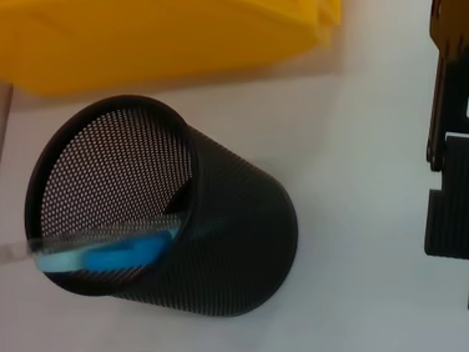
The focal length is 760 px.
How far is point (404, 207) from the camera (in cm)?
37.1
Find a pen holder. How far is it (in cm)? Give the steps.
Pixel: (125, 162)
Endpoints: (30, 182), (296, 225)
Apparent span = sqrt((296 - 30)^2 + (225 - 182)^2) = 269 px
Real span: about 12.6 cm
Depth = focal length * real span / apparent span = 760 * 12.6 / 269 = 35.6 cm
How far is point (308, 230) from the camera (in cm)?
38.6
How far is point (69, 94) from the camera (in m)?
0.464
